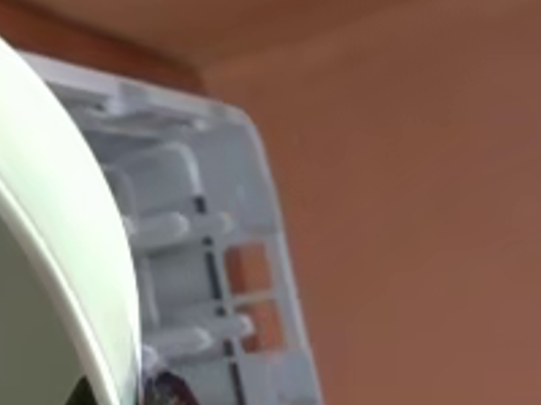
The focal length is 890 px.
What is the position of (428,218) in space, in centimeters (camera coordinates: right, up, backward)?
(11.1, -1.0, -67.2)

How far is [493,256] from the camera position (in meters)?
0.658

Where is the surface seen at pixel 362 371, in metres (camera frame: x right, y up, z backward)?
(0.063, -0.120, -0.681)

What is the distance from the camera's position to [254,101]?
27.99 inches

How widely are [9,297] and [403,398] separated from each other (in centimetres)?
57.6

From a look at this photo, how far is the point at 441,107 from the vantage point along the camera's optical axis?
2.200ft

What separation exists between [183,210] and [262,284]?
0.199 feet

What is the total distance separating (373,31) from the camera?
0.682m

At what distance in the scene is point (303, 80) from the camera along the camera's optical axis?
701 millimetres

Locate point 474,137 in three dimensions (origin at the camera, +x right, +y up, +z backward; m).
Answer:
(0.143, 0.049, -0.663)

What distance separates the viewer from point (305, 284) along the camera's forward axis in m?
0.696

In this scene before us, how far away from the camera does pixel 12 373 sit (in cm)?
13.1

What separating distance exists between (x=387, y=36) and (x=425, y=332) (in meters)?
0.218

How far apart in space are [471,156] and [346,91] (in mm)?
103

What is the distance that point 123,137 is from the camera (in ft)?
1.463

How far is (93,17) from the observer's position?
21.14 inches
